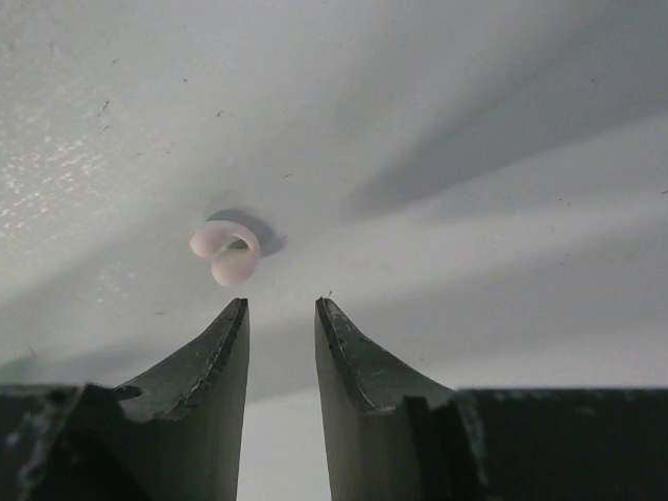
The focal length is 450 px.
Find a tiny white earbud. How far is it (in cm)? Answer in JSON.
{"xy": [216, 237], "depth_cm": 17.4}
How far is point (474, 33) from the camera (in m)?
0.12
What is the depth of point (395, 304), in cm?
19.7
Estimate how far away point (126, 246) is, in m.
0.19
